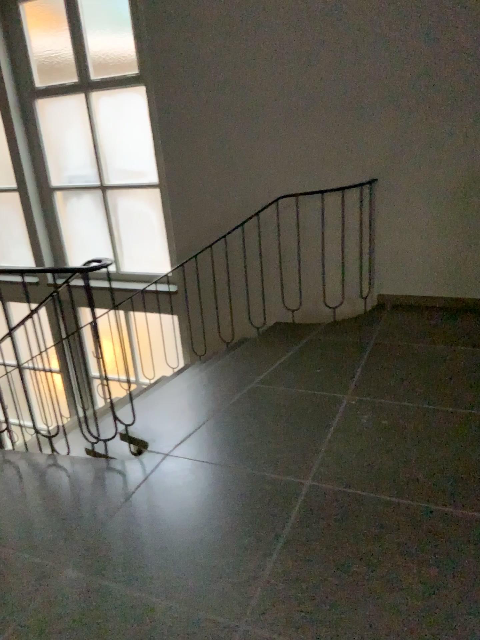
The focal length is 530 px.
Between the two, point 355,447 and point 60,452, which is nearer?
point 355,447

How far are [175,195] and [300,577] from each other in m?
3.33

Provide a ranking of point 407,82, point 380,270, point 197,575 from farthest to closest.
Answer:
point 380,270 → point 407,82 → point 197,575

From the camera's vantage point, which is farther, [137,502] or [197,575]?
[137,502]

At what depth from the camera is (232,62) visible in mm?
3844

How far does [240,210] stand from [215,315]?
911mm

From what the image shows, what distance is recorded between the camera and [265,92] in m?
3.82

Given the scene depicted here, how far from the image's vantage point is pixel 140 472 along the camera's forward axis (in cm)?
235

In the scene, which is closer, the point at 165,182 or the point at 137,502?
the point at 137,502

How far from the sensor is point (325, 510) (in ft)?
6.59

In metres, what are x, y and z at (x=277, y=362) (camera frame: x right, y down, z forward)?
(0.24, 0.30, 3.26)

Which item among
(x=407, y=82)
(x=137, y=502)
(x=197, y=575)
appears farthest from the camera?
(x=407, y=82)

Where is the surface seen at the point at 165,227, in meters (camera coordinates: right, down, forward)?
(-0.63, -0.73, 4.57)

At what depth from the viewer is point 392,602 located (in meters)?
1.61

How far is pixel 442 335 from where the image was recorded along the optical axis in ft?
11.1

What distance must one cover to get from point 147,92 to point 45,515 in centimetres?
329

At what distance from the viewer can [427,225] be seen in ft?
12.1

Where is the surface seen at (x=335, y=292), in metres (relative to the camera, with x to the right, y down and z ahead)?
(0.74, -0.16, 4.11)

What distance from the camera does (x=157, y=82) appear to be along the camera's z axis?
4125 mm

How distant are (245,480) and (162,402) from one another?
94 centimetres

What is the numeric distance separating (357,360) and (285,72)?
2.06m

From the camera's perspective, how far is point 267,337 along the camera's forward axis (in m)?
3.69

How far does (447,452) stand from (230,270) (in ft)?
8.36
